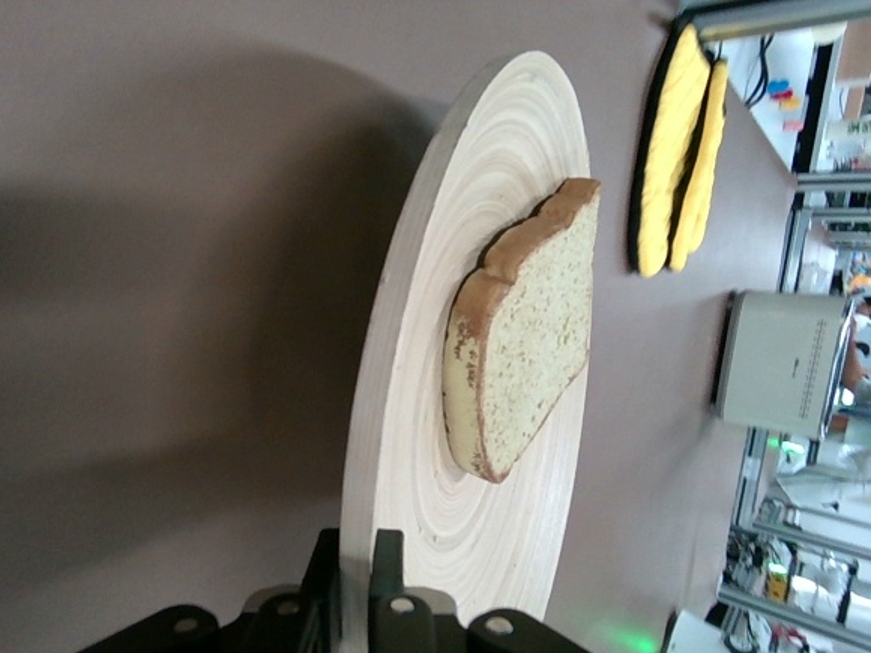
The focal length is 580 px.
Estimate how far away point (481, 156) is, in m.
0.22
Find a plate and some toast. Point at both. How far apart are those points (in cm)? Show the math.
Plate: at (511, 167), depth ≈ 24.8 cm
Toast: at (526, 346), depth ≈ 26.4 cm
Gap in the image plane ≈ 7.7 cm
Depth gap = 26.4 - 24.8 = 1.6 cm
Total distance = √(gap in the image plane² + depth gap²) = √(7.7² + 1.6²) = 7.9 cm
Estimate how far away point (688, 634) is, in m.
1.13
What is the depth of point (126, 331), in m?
0.19
